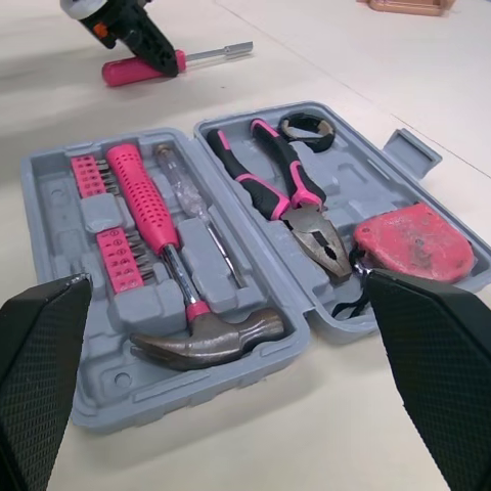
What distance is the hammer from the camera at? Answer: 8 inches
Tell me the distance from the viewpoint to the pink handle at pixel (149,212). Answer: 10 inches
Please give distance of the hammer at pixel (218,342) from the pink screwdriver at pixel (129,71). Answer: 11 inches
